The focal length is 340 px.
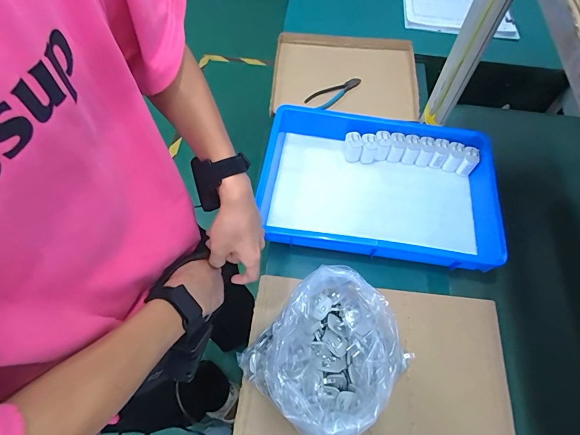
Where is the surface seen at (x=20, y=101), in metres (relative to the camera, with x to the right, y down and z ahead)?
(-0.157, -0.068, 0.216)

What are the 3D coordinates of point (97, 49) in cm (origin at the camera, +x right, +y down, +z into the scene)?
(-14.9, -13.2, 28.4)

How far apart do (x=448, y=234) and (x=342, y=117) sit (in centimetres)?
32.3

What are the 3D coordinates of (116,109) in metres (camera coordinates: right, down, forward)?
(-0.152, -0.095, 0.319)

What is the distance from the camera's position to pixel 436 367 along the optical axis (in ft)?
1.822

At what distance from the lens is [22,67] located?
8.43 inches

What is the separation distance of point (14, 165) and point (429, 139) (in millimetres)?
670

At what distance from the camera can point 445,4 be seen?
1.025 metres

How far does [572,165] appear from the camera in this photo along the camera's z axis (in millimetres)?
774

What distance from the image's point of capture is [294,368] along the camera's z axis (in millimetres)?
475

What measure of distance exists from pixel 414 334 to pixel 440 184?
322mm

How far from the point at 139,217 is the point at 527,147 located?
96.0cm

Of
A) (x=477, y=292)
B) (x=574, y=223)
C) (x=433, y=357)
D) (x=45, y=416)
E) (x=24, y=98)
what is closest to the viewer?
(x=24, y=98)

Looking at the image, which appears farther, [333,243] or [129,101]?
[333,243]

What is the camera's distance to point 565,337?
22.96 inches

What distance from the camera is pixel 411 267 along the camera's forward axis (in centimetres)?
63.9

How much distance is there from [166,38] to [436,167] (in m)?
0.576

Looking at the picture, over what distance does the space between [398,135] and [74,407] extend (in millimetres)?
662

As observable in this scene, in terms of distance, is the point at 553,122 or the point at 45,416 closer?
the point at 45,416

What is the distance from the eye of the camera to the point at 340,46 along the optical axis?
36.71 inches

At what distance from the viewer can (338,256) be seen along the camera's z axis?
639 mm

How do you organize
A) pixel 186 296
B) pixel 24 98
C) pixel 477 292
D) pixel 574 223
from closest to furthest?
pixel 24 98 → pixel 186 296 → pixel 477 292 → pixel 574 223

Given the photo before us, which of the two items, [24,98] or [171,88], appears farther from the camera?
[171,88]
